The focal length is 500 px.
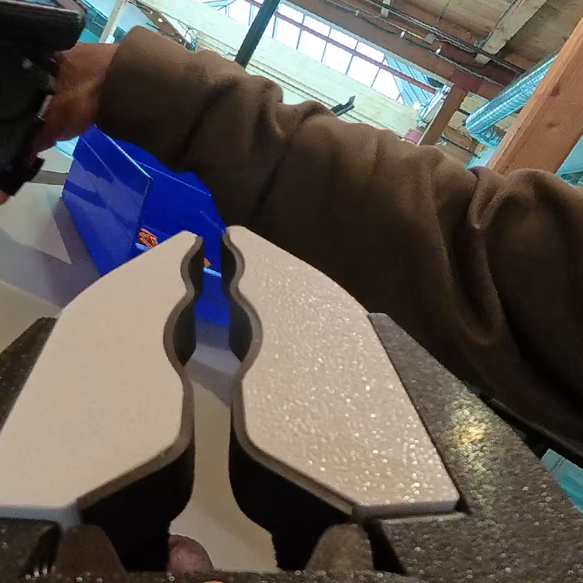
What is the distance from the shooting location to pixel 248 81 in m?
0.340

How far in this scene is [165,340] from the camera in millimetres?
88

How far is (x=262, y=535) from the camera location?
0.248 m

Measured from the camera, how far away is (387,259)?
1.182 ft

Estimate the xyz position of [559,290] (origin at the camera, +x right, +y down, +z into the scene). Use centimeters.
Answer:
(16.7, -0.3, 35.6)

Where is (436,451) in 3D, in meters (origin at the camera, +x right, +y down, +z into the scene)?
(0.019, 0.022, 0.075)

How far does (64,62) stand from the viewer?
30.6 centimetres

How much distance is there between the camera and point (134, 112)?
1.067 ft

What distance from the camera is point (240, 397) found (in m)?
0.079

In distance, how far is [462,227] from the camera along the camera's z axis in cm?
36.6

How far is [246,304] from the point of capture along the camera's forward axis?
0.322 ft
